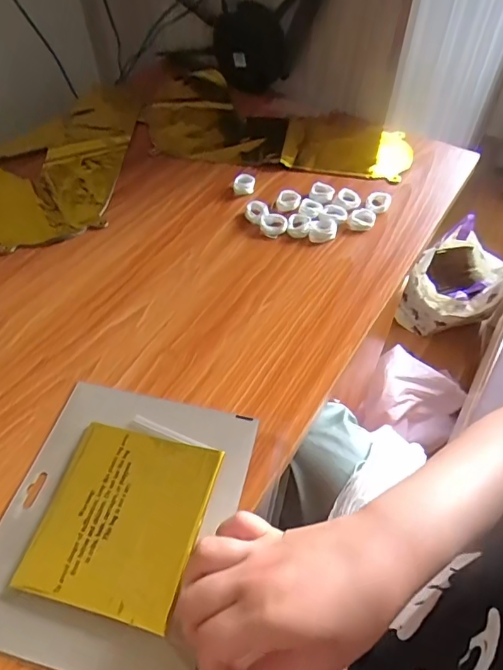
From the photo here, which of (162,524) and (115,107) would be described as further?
(115,107)

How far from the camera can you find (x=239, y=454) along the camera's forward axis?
1.205 feet

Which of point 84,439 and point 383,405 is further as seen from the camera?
point 383,405

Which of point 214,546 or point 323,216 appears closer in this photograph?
point 214,546

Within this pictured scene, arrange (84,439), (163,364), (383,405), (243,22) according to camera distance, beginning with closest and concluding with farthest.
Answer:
(84,439) → (163,364) → (243,22) → (383,405)

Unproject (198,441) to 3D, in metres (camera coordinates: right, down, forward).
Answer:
(-0.043, 0.085, 0.376)

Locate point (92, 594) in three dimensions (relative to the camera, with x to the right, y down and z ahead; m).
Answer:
(-0.102, 0.168, 0.303)

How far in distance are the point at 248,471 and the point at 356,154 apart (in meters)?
0.514

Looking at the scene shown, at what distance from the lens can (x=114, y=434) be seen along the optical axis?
0.373 meters

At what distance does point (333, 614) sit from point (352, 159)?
0.616m

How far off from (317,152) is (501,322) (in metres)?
0.914

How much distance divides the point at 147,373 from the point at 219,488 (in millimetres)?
130

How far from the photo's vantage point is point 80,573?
310 millimetres

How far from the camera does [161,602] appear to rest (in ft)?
0.985

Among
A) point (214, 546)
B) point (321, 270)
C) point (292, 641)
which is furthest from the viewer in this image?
point (321, 270)

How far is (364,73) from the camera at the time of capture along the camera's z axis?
0.743 metres

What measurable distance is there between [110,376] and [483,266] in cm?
117.7

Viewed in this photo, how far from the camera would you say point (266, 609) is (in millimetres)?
250

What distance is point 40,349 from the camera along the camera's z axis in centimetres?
43.5

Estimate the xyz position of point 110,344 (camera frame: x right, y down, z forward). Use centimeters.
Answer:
(-13.1, 0.9, 43.6)

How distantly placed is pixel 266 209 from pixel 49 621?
1.410 feet

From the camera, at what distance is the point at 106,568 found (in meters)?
0.313

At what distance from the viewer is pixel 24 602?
0.306 m
